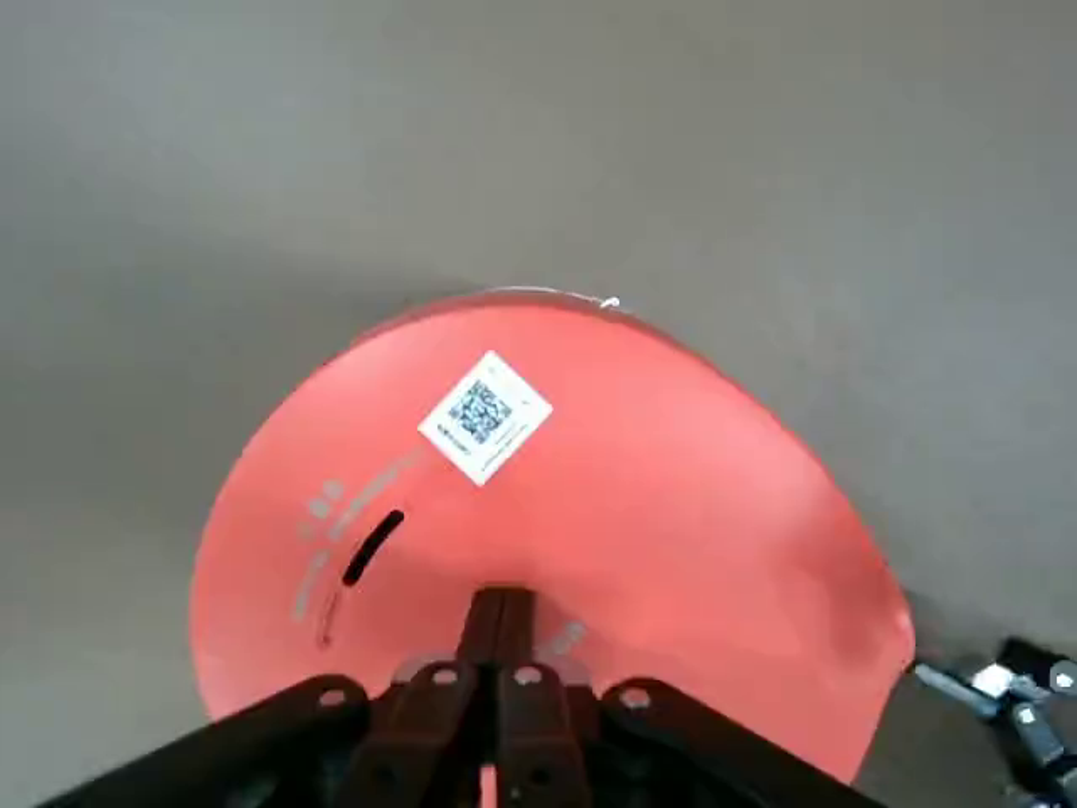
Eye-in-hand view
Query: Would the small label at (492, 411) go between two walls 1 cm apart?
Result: no
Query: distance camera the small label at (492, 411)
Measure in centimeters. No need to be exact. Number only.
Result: 15
